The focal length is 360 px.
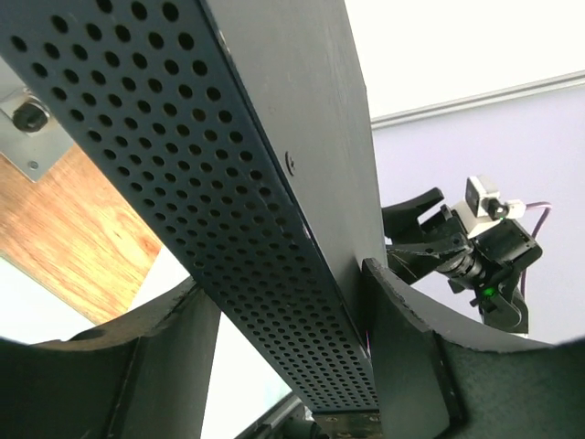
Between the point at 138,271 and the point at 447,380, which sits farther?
the point at 138,271

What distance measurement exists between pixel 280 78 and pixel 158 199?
0.044 m

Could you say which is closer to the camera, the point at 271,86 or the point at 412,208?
the point at 271,86

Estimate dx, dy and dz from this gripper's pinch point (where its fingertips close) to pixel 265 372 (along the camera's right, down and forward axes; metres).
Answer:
(-0.060, 0.291, 0.582)

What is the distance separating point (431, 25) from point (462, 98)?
0.252 meters

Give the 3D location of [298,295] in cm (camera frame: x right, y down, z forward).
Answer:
(0.1, 2.3, 11.0)

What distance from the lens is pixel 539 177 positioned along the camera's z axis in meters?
0.912

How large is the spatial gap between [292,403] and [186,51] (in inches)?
35.06

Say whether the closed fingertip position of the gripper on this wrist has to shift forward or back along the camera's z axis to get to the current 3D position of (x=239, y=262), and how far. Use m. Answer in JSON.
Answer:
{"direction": "back", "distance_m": 0.048}

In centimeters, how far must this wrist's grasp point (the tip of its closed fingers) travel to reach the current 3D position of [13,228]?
29.8

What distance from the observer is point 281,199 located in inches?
3.34

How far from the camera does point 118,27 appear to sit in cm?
6.2

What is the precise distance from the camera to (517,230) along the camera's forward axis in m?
0.482

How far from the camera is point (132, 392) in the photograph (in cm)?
6.3

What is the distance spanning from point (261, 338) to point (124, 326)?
63 mm

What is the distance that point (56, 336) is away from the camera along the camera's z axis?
1.107 feet

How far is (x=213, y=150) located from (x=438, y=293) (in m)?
0.994

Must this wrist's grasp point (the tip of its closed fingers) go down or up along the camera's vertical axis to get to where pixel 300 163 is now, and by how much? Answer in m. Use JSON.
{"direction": "up", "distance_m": 0.033}

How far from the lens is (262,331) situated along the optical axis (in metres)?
0.127

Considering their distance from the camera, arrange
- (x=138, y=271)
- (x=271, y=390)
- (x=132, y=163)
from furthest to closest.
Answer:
(x=271, y=390)
(x=138, y=271)
(x=132, y=163)

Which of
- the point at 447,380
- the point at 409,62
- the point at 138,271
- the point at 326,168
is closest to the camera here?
the point at 447,380

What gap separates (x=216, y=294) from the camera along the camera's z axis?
113 mm

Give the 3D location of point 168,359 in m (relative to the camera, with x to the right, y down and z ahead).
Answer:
(-0.029, 0.031, 0.080)

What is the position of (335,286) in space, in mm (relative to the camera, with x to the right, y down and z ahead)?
(12, 19, 106)

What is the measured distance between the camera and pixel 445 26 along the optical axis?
820 mm

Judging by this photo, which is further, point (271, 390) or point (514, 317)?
point (271, 390)

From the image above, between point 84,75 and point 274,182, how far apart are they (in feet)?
0.141
